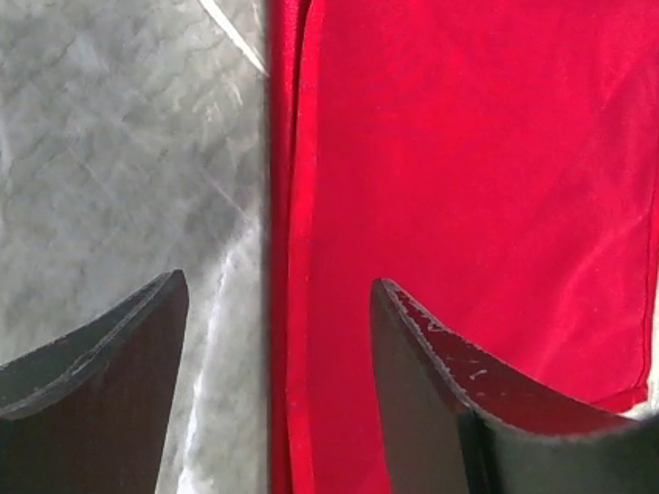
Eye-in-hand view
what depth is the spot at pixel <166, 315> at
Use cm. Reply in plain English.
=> The z-distance from the camera to the spot at pixel <166, 315> is 12.8 centimeters.
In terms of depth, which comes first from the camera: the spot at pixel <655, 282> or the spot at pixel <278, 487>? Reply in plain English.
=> The nearer to the camera, of the spot at pixel <655, 282> and the spot at pixel <278, 487>, is the spot at pixel <278, 487>.
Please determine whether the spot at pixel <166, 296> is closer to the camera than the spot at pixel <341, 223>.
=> yes
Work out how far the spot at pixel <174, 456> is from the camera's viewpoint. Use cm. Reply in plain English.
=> The estimated depth of the spot at pixel <174, 456> from the camera is 19.6 centimeters.
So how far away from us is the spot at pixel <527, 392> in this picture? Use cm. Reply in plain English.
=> The image puts the spot at pixel <527, 392> at a depth of 8.2 centimeters.
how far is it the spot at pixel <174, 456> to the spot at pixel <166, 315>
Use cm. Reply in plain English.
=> The real-world distance between the spot at pixel <174, 456> and the spot at pixel <166, 315> is approximately 8.7 centimeters.
